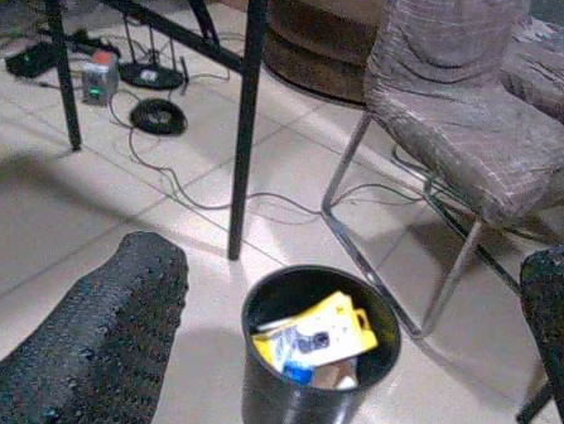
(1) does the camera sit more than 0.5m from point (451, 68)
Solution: yes
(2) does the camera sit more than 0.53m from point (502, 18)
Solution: yes
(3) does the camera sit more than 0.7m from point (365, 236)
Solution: yes
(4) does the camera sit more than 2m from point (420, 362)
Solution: no
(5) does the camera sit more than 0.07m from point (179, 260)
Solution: yes
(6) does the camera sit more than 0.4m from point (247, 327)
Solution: yes
